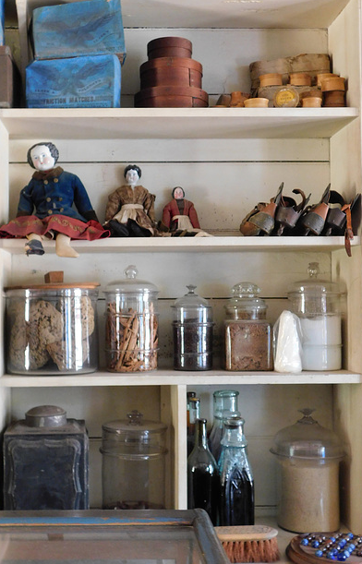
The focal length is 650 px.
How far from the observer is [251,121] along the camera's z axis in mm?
1536

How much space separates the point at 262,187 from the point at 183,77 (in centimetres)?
36

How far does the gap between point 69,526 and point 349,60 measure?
1281 mm

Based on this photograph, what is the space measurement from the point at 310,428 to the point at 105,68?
3.17 feet

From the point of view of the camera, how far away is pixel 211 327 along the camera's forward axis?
62.1 inches

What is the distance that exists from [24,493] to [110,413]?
336 millimetres

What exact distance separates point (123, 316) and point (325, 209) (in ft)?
1.74

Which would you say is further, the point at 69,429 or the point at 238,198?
the point at 238,198

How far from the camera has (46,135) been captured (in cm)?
166

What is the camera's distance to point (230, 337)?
1.55 meters

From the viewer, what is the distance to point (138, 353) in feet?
4.99

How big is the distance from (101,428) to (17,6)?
1.05 m

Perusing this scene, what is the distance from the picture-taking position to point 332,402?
1717mm

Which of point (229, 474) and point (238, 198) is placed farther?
point (238, 198)

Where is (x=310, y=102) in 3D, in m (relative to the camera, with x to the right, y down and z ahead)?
(0.30, -0.42, 1.53)

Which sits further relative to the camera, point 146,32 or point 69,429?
point 146,32

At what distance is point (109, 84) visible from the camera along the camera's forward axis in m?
1.51

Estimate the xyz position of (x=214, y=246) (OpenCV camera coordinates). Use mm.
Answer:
(77, -82, 1488)

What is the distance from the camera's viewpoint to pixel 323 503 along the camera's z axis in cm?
150

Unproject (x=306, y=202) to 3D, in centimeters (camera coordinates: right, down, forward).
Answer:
(29, -19, 153)

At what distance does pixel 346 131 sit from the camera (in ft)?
5.19
